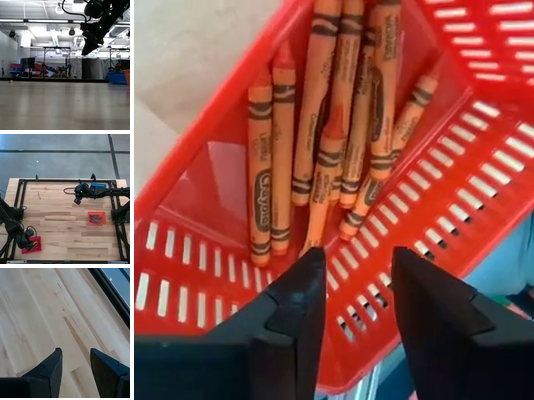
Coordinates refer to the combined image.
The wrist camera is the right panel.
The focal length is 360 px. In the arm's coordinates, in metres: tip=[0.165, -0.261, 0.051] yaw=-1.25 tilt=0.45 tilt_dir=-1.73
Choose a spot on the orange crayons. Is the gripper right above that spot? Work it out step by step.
Orange crayons: pixel (333, 123)
Spot straight below the gripper: (301, 183)
Offset right in the image ~ 0.014 m
Offset up in the image ~ 0.026 m
Image right, in the arm's axes = (cos(yaw), sin(yaw)) = (cos(-1.25), sin(-1.25)) = (0.315, -0.949)
Image up, in the arm's axes = (-sin(yaw), cos(yaw)) = (0.949, 0.315)
Move = offset right * image right + offset up * image up = 0.014 * (0.315, -0.949) + 0.026 * (0.949, 0.315) = (0.029, -0.005) m
New position = tip + move = (0.165, -0.261) + (0.029, -0.005) = (0.194, -0.266) m
Distance to move = sqrt(0.029**2 + (-0.005)**2) = 0.029 m
Lined up (within 0.02 m)? 0.029 >= 0.02, so no
